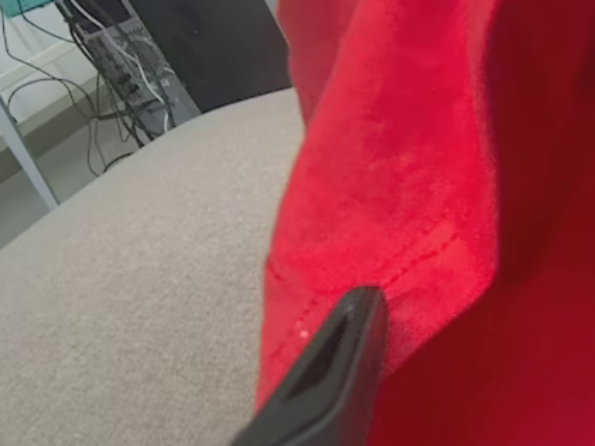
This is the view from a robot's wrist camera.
From where this photo was taken, how far away is the spot at pixel (331, 412) (mm)? 84
Please report the distance between the lens and the spot at pixel (2, 345). In mm, please. 462
Can you see whether the spot at pixel (198, 99) or the spot at pixel (352, 249) is farther from the camera? spot at pixel (198, 99)
Depth to the spot at pixel (130, 329), please. In mm, please. 391
The spot at pixel (198, 146) is how far from the camera (mm)? 616
What's the camera's distance to the spot at pixel (2, 412) (mm)? 400
